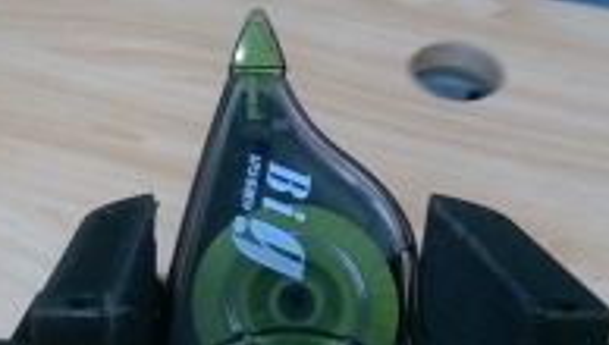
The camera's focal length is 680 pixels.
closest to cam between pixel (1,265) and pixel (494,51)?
Pixel (1,265)

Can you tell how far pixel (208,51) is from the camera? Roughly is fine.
About 393 mm

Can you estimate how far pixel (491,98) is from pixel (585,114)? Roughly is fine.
About 47 mm

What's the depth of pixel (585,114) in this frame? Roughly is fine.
About 370 mm

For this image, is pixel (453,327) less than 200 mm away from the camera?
Yes

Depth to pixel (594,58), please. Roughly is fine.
About 401 mm

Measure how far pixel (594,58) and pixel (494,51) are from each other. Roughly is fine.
About 54 mm

